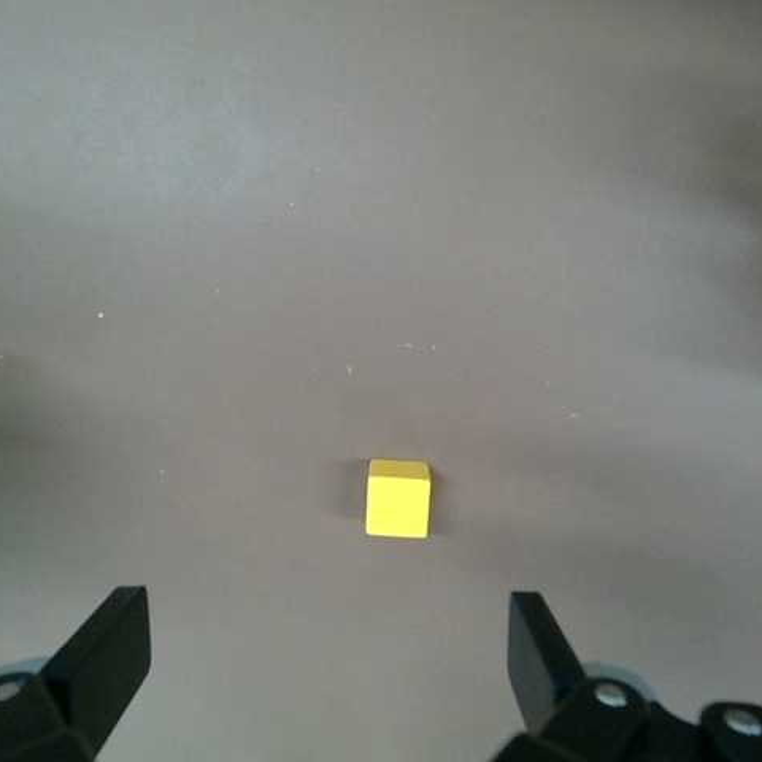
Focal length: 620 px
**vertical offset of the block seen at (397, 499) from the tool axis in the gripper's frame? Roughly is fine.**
down: 0.07 m

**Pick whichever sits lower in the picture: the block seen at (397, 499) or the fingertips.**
the fingertips

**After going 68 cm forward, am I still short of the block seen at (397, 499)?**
no

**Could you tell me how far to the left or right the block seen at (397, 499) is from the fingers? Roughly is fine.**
right: 0.03 m

